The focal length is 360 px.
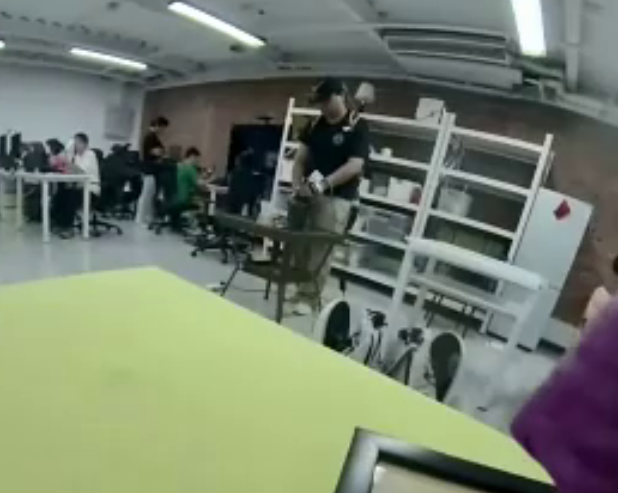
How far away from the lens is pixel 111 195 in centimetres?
489.3

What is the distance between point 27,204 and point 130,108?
268.4cm

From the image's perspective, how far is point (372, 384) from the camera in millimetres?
251

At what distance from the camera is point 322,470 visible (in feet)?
0.499

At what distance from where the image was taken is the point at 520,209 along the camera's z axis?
3.660 metres

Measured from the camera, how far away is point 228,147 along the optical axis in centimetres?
567.5

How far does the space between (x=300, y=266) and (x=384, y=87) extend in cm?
314.0

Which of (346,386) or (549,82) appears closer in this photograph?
(346,386)

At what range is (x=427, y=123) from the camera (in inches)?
150.08

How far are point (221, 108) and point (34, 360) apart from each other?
20.446 ft

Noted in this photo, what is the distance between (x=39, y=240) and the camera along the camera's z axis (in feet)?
12.757

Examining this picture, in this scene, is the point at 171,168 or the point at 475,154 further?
the point at 171,168

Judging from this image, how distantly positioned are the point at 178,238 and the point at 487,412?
4497 millimetres

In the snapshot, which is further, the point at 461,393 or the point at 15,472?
the point at 461,393

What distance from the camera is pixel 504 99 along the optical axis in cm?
392.7

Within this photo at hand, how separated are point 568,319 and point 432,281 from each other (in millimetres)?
2477

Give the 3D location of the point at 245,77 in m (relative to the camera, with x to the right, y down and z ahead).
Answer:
(-0.948, -2.581, 5.655)

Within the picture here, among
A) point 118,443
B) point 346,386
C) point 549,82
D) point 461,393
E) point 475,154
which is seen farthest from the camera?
point 475,154

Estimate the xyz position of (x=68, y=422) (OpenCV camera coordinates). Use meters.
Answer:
(-0.126, 0.080, 0.151)

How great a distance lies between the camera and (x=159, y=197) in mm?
5390

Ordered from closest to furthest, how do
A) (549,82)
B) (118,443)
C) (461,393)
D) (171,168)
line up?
(118,443)
(461,393)
(549,82)
(171,168)

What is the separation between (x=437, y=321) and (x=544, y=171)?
76.45 inches

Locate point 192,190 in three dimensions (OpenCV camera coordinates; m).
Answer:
(-1.665, -0.861, 5.402)
